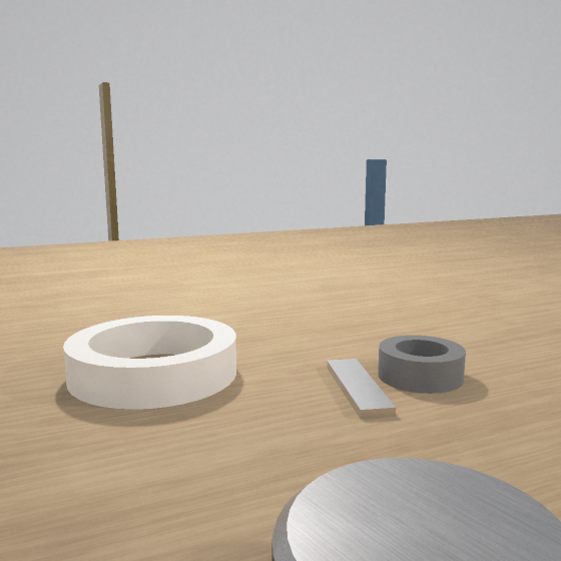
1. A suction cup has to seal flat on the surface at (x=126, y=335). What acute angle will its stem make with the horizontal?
0 degrees
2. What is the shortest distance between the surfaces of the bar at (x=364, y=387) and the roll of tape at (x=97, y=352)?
2.3in
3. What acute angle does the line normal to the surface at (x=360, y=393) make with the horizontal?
90 degrees
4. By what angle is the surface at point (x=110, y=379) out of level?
90 degrees
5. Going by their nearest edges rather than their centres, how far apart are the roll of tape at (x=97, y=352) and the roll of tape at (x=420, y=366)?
3.5in
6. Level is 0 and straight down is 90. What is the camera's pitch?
12 degrees
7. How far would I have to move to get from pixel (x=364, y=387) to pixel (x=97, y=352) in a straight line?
6.7in
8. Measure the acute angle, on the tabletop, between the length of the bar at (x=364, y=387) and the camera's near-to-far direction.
9 degrees
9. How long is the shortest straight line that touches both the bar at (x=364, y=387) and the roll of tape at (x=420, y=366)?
0.3in
